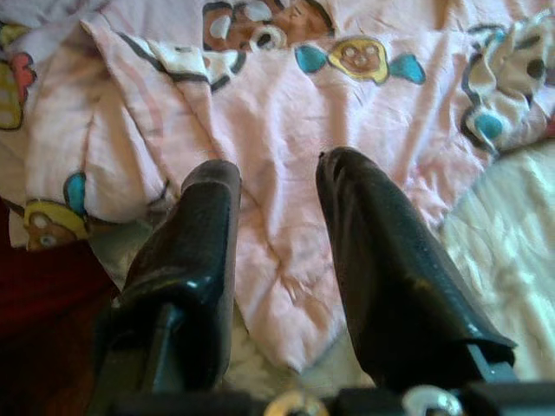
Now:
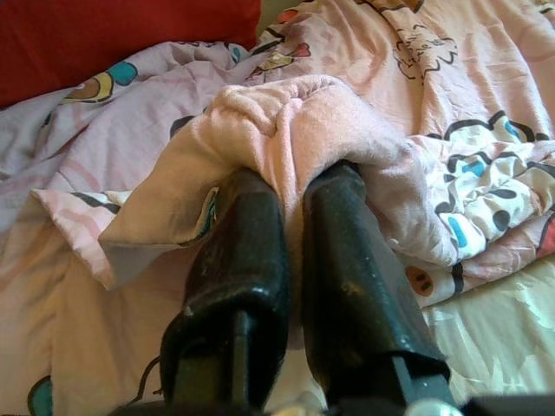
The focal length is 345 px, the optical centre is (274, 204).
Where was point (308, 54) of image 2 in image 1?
out of view
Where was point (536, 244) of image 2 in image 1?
[548, 116]
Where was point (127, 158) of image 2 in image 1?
[162, 19]
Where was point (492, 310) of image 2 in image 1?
[499, 175]
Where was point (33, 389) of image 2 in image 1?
[68, 180]
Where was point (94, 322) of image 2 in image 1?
[126, 132]
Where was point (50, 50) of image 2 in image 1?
out of view
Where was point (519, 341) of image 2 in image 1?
[523, 201]
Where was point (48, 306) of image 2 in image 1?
[85, 115]
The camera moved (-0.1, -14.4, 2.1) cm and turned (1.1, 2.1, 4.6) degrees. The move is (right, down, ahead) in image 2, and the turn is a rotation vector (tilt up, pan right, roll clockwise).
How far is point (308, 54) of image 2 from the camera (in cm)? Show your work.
In image 1: out of view, so can't triangulate
Depth by eye: about 54.4 cm
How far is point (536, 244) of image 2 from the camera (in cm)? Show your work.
In image 1: (548, 116)
Lens distortion: too large to triangulate
Depth by eye: about 33.9 cm
